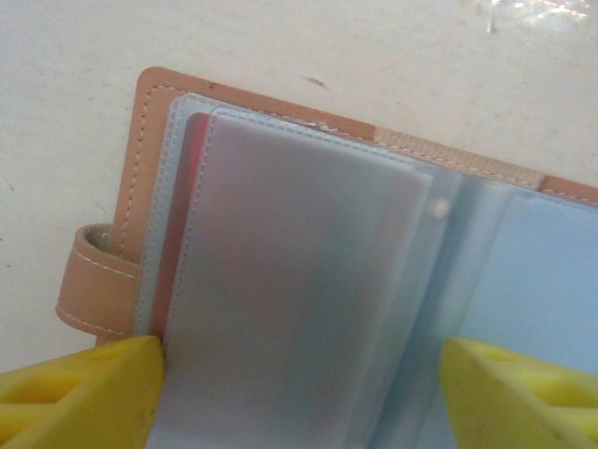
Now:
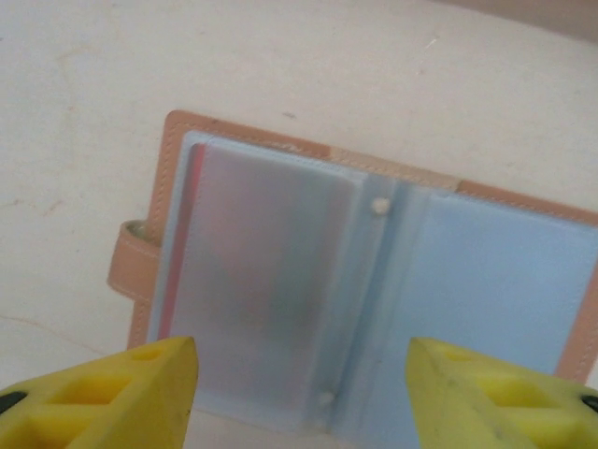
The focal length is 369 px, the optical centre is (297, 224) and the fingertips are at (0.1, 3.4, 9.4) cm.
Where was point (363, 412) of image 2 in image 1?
out of view
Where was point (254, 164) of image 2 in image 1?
[277, 146]
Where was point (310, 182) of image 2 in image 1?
[353, 174]
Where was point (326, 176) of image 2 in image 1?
[375, 165]
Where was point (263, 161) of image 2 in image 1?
[290, 143]
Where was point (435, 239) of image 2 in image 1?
[513, 249]
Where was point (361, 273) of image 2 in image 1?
[414, 290]
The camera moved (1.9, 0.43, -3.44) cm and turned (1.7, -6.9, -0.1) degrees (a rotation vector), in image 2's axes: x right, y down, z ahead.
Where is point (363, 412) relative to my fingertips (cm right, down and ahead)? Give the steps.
Same point in image 1: out of view, so can't triangulate
Estimated depth ≈ 13.0 cm
Right of the camera = (x − centre x) × depth ÷ focal length = (363 − 297) × 13.0 ÷ 369 = 2.3 cm
Down from the camera = (y − centre y) × depth ÷ focal length = (412 − 224) × 13.0 ÷ 369 = 6.6 cm
From the fingertips = (right, down, depth) − fingertips = (2.3, 6.6, 13.0) − (0.1, 3.4, 9.4) = (2.2, 3.2, 3.6) cm
Would closing now pinch that exact spot? no
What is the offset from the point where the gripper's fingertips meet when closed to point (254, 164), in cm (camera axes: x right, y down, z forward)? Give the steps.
Same point in image 1: (277, 146)
Lens distortion: small
With the camera's turn undone = (277, 146) rotated by (-1.7, 6.9, 0.1) degrees = (322, 157)
Parallax in x = 322 − 254 = 68 px
Pixels from centre = 322 − 297 = 25 px
Depth = (focal length × move right − pixels from centre × move ahead) ÷ parallax = (369 × 1.9 − 25 × (-3.44)) ÷ 68 = (701.1 − (-86)) ÷ 68 = 787.1 ÷ 68 = 11.6 cm
Right of the camera = (x − centre x) × depth ÷ focal length = (254 − 297) × 11.6 ÷ 369 = -1.4 cm
Down from the camera = (y − centre y) × depth ÷ focal length = (164 − 224) × 11.6 ÷ 369 = -1.9 cm
From the fingertips = (right, down, depth) − fingertips = (-1.4, -1.9, 11.6) − (0.1, 3.4, 9.4) = (-1.5, -5.3, 2.2) cm
Would closing now pinch that exact spot? no
